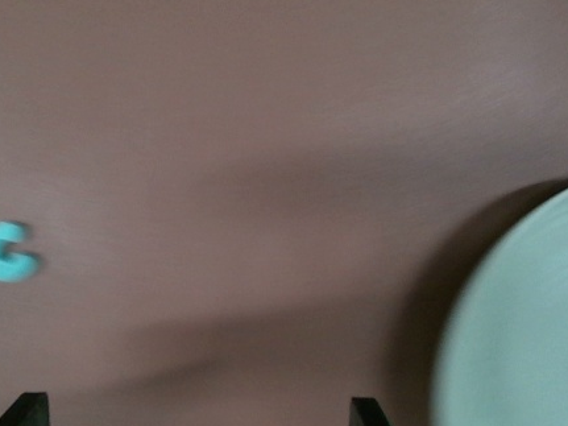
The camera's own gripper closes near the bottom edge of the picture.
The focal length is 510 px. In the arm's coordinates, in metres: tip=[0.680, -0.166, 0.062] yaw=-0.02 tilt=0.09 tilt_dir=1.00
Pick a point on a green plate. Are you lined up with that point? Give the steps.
Green plate: pixel (542, 384)
Spot straight below the gripper: (203, 364)
Gap right in the image ≈ 0.157 m
Gap up in the image ≈ -0.014 m
Image right, in the arm's axes = (cos(yaw), sin(yaw)) = (cos(-0.02), sin(-0.02)) = (1.000, -0.020)
Image up, in the arm's axes = (-sin(yaw), cos(yaw)) = (0.020, 1.000)
Move = gap right · image right + gap up · image up = 0.157 · (1.000, -0.020) + (-0.014) · (0.020, 1.000) = (0.157, -0.017) m
Goal = tip + move = (0.680, -0.166) + (0.157, -0.017) = (0.837, -0.183) m
Length of the move = √(0.157² + (-0.017)²) = 0.158 m
Lined up (within 0.02 m)? 0.158 ≥ 0.02, so no
